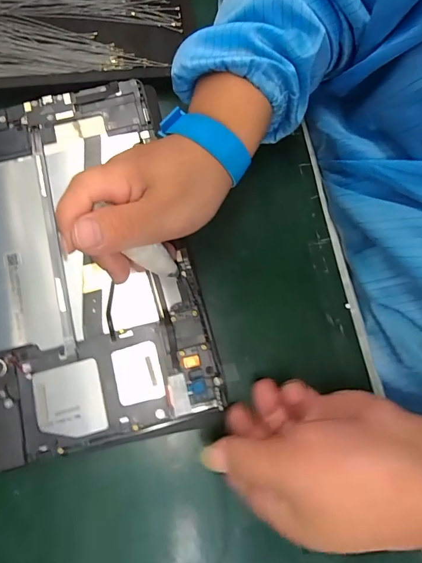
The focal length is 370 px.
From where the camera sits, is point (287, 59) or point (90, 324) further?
point (90, 324)

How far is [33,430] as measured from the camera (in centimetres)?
24.7

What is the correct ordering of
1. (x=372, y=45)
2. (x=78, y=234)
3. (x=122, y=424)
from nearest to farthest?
(x=78, y=234) → (x=372, y=45) → (x=122, y=424)

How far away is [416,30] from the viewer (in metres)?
0.174

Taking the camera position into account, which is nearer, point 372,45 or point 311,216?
point 372,45

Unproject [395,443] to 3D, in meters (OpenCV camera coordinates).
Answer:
(0.087, 0.072, 0.220)

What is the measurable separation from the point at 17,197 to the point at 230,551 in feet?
0.872

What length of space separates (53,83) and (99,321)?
0.619 feet

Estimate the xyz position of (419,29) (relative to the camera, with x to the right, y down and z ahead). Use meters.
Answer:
(0.104, -0.126, 0.173)

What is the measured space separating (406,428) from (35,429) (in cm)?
20.8

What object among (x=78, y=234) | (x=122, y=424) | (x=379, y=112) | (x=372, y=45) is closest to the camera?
(x=78, y=234)

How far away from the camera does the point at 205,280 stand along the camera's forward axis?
28.9 centimetres

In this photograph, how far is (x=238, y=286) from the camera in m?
0.293

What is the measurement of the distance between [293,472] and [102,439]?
0.361 ft

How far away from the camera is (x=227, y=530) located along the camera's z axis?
286mm

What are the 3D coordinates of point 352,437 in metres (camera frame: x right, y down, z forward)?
(0.069, 0.072, 0.224)

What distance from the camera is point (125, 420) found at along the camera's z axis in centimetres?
25.5

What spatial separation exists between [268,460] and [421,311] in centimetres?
12.5

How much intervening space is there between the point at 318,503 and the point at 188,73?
246 mm

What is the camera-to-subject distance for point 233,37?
20.0 centimetres

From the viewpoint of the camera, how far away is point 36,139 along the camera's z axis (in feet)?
0.817

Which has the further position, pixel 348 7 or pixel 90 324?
pixel 90 324

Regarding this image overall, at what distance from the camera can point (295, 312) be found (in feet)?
0.969
